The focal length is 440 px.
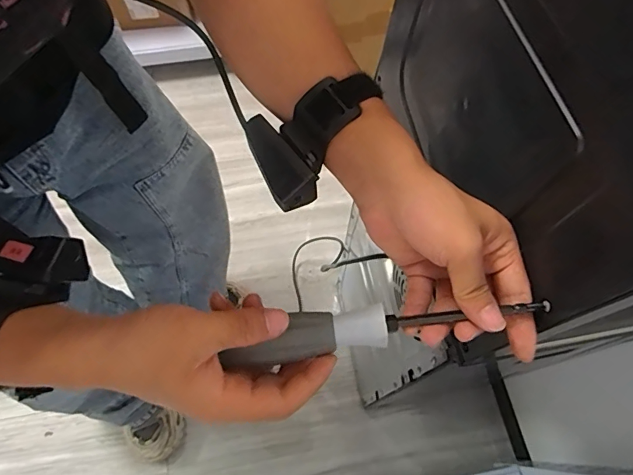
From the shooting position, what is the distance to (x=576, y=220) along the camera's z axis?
0.824 ft

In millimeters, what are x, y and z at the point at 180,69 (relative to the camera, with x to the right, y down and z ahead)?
(-437, -542, 1420)

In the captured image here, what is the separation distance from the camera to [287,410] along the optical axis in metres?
0.254

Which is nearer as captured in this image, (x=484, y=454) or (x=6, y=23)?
(x=6, y=23)

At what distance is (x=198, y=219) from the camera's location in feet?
2.594

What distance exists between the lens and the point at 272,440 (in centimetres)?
103.6

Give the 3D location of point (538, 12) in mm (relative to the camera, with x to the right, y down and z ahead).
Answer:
(118, -119, 234)

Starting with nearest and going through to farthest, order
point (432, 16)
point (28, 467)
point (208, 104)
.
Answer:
point (432, 16) → point (28, 467) → point (208, 104)

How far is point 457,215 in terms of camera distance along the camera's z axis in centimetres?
25.6

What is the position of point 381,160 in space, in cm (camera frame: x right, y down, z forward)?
(4.1, -4.8, 27.8)

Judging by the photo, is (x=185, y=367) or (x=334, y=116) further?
(x=334, y=116)

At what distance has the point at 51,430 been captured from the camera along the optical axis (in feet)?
3.325

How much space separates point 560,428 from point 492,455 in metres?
0.246

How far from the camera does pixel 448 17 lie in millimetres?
321

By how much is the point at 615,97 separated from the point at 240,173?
3.900 feet

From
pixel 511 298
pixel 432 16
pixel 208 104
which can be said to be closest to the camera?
pixel 511 298

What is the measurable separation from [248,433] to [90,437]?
0.357m

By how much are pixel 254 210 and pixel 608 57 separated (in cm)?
112.3

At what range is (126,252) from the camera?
0.794 m

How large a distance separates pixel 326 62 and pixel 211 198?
517 millimetres

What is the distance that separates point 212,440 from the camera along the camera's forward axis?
102.6cm

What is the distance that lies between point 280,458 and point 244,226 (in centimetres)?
59.8
